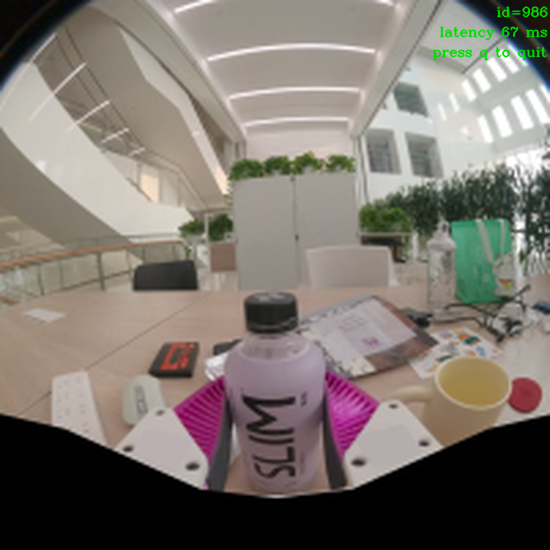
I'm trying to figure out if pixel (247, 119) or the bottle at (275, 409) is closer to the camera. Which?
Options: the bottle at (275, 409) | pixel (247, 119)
the bottle at (275, 409)
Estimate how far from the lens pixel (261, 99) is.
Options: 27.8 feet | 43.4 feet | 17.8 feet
17.8 feet
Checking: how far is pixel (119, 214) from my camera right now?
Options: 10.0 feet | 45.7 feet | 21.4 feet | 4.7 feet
10.0 feet
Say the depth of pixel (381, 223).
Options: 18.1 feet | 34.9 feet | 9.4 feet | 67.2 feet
9.4 feet
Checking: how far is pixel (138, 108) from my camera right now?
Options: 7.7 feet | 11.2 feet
11.2 feet
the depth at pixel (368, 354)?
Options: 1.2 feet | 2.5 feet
1.2 feet
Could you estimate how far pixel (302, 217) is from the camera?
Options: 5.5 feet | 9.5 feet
9.5 feet
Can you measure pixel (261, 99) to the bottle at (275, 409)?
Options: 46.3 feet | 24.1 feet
24.1 feet
